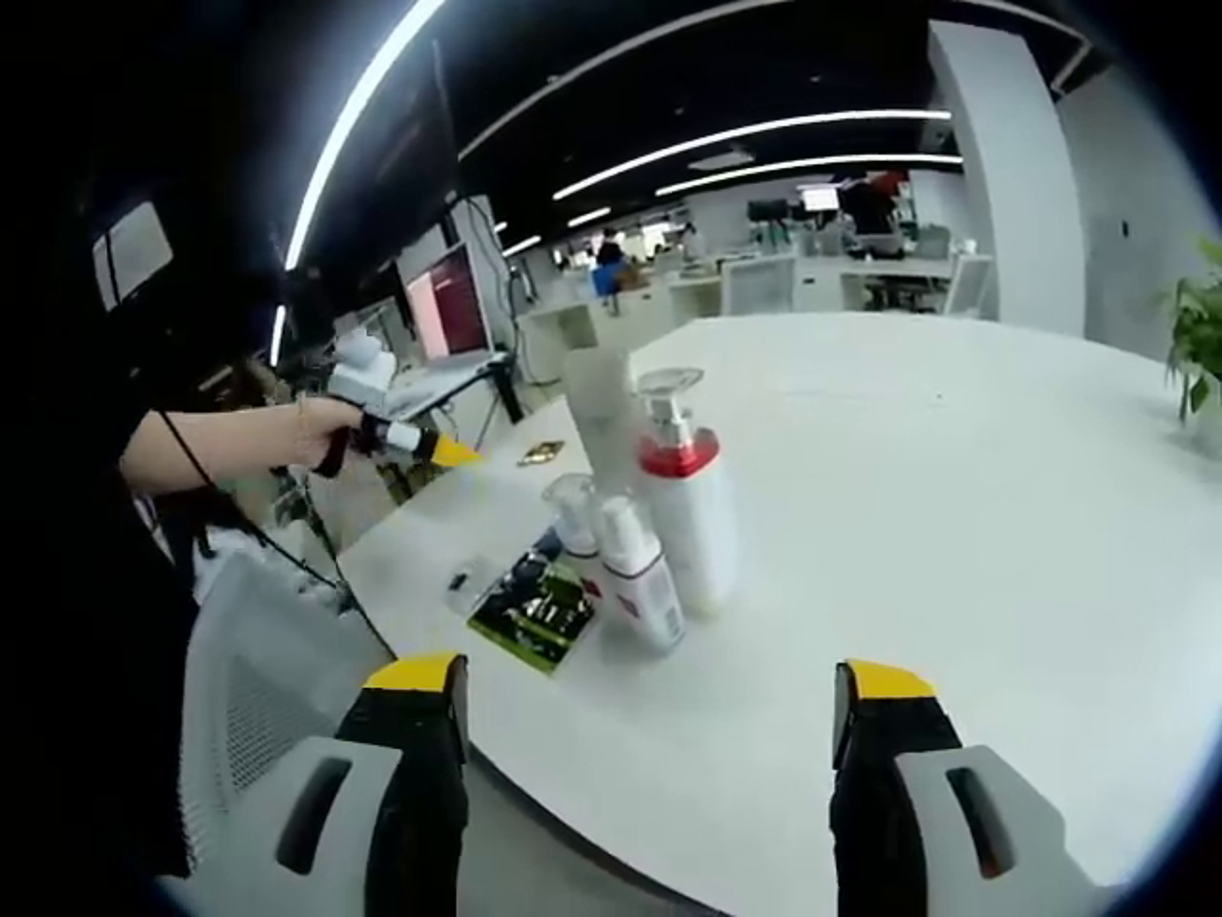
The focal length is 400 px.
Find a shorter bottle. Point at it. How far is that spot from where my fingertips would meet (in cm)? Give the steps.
Where the fingertips would meet: at (666, 637), depth: about 12.8 cm
Shorter bottle: at (638, 574), depth: about 21.3 cm
Ahead = object depth - fingertip depth = 21.3 - 12.8 = 8.5 cm
Right of the fingertips: about -0.8 cm
Down from the fingertips: about -0.1 cm
Straight-line distance = sqrt(ahead^2 + right^2 + down^2) = sqrt(8.5^2 + (-0.8)^2 + (-0.1)^2) = 8.5 cm
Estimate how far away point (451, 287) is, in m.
0.695
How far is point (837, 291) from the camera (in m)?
1.993
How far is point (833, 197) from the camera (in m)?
3.624
